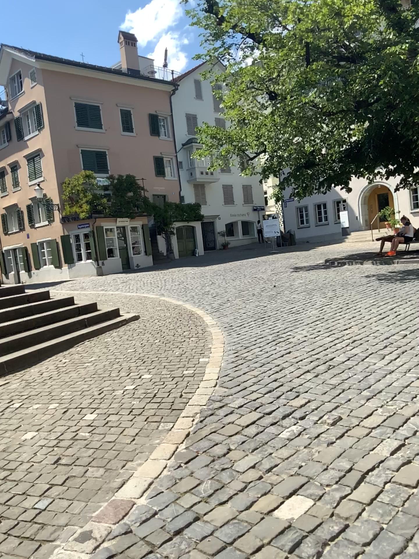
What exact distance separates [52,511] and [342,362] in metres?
2.70

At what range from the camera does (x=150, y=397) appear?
4.03m

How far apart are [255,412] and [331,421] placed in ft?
1.91

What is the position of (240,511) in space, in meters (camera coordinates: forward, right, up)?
(2.28, 0.15, -1.14)

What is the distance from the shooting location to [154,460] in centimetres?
289

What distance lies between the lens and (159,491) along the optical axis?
8.35ft

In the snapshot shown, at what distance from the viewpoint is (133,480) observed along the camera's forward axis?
8.80 feet

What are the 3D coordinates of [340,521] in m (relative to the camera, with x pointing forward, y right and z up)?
(2.09, 0.58, -1.10)

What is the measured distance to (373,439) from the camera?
2.81 m

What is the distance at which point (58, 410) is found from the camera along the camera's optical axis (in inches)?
156

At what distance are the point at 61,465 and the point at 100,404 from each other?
3.63 feet

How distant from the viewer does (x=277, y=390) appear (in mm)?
3811

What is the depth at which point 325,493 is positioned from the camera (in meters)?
2.32

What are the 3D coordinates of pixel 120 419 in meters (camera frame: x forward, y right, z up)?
(3.65, -0.71, -1.11)

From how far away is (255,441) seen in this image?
3020 millimetres
